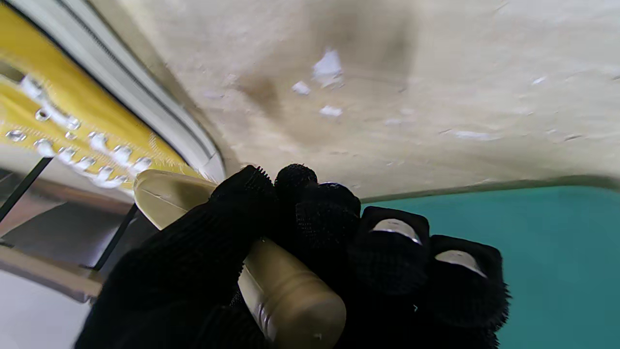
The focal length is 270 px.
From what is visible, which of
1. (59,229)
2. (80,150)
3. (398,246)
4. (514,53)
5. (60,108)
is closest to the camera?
(398,246)

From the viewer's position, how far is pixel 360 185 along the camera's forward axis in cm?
24.5

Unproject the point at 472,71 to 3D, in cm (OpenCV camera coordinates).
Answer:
(7.9, -5.2, 12.2)

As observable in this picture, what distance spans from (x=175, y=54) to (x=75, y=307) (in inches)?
23.32

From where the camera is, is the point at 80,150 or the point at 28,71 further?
the point at 80,150

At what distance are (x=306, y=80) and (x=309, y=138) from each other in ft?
0.18

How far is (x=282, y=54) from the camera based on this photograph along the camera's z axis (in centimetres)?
14.5

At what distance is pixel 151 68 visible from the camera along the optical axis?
0.610ft

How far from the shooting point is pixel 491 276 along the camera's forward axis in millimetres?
69

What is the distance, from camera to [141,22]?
152 millimetres

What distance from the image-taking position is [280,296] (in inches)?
2.95

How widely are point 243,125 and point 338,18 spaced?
118 millimetres

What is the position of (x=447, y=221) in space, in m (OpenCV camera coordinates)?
(0.105, 0.027, 0.193)

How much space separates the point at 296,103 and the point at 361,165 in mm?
76

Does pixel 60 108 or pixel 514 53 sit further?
pixel 60 108

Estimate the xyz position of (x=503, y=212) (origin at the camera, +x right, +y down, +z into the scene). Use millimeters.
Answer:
(132, 17, 172)

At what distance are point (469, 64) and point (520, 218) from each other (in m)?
0.11

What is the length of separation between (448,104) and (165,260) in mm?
149

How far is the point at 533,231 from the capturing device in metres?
0.15

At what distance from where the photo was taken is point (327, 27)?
0.12m

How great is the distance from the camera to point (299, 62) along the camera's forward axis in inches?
5.73

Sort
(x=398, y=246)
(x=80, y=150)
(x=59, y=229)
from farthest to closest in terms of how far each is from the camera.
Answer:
(x=59, y=229)
(x=80, y=150)
(x=398, y=246)

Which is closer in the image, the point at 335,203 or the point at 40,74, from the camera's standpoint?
the point at 335,203
